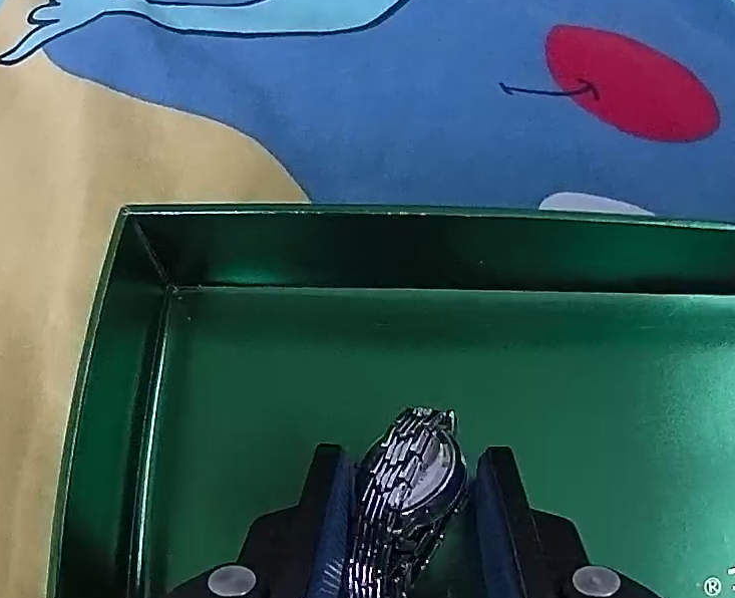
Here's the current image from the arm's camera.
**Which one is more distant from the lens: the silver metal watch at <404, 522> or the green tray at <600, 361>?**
The green tray.

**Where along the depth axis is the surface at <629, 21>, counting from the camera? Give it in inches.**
8.5 in.

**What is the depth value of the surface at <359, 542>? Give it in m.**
0.116 m.

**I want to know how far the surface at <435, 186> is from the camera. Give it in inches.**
6.8 in.

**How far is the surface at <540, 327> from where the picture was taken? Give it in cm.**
15.0 cm.

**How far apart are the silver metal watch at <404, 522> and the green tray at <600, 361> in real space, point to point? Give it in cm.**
6.6 cm.

